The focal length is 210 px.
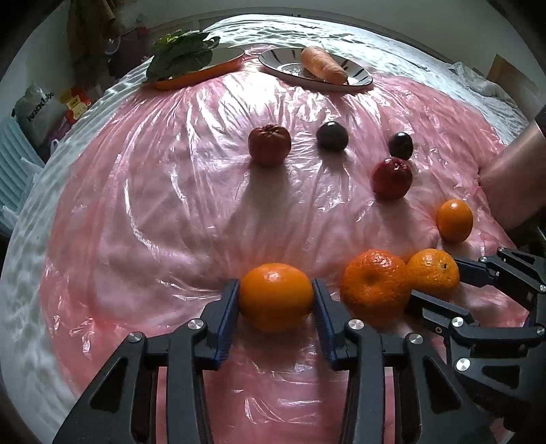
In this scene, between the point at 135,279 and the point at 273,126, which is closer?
the point at 135,279

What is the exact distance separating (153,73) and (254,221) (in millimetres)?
325

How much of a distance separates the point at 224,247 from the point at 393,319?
4.29 inches

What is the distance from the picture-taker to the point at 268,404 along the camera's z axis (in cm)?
8.0

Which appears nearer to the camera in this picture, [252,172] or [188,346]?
[188,346]

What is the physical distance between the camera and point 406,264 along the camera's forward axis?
0.120 metres

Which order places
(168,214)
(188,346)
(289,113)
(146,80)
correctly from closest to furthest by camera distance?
(188,346) → (168,214) → (289,113) → (146,80)

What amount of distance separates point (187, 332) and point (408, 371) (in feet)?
0.276

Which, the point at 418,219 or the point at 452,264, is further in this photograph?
the point at 418,219

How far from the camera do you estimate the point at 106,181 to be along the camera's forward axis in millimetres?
135

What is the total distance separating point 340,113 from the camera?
0.192 metres

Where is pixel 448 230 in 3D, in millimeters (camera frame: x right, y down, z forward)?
(145, 1, 130)

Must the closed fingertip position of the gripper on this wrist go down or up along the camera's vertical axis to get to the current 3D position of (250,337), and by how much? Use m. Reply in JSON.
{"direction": "down", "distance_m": 0.023}

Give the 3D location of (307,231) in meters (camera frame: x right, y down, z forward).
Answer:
(0.021, 0.001, 0.133)

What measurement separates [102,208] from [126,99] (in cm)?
22.4

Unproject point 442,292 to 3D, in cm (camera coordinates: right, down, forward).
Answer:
(10.4, 3.9, 9.5)

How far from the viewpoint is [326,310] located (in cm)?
8.6

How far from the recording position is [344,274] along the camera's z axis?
118mm

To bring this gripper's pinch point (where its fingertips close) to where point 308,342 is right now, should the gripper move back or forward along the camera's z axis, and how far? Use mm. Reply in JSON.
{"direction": "back", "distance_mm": 28}

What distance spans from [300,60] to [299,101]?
0.686 feet

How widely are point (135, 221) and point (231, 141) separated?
0.317 ft

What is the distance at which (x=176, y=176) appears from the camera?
139 millimetres

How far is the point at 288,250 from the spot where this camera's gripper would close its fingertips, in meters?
0.024

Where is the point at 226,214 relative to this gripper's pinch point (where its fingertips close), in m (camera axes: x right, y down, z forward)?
(-0.031, -0.045, 0.001)

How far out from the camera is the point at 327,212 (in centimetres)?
14.0

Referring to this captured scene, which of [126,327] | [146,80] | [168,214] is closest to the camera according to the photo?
[126,327]

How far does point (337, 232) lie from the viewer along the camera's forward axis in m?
0.133
